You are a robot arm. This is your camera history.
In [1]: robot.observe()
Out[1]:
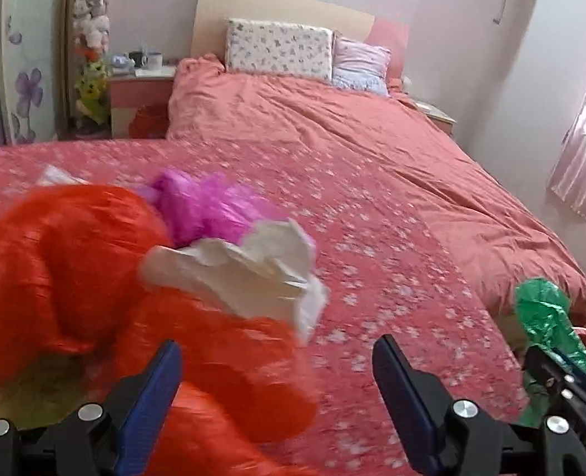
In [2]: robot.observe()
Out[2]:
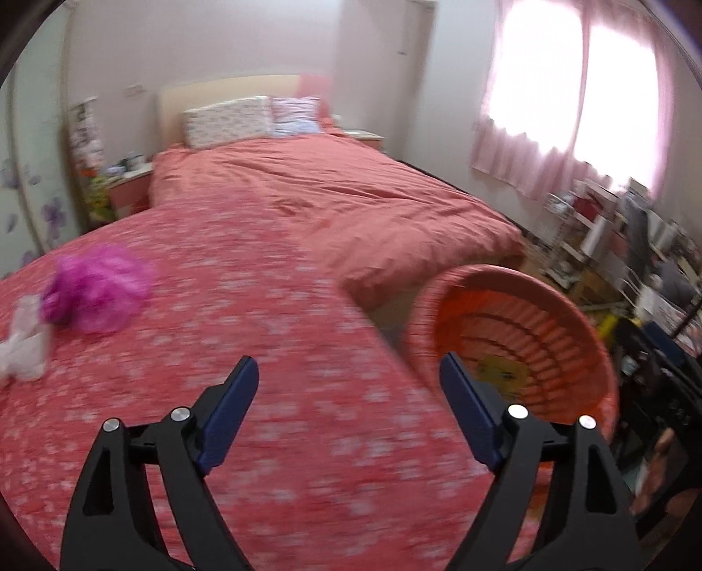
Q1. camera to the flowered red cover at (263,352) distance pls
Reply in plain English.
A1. Approximately 7.6 inches.

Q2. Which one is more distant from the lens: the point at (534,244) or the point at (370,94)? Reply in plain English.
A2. That's the point at (370,94).

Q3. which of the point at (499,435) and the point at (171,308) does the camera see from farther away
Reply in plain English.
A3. It would be the point at (171,308).

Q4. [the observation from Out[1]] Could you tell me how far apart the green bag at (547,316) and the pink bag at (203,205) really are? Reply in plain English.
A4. Somewhere around 10.7 inches.

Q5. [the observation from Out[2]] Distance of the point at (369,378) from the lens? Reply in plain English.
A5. That's 7.3 inches.

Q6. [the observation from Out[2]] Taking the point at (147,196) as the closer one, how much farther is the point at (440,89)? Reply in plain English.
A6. Depth difference is 29.1 inches.

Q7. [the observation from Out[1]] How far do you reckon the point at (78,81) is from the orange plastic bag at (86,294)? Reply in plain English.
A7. The distance is about 90.1 inches.

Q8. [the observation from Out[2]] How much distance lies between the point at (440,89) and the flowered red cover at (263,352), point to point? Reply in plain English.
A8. About 122.9 inches, straight-line.

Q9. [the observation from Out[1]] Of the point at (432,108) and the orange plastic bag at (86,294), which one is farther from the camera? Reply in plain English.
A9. The point at (432,108), by depth.

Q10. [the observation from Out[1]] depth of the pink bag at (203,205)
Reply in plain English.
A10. 9.7 inches.

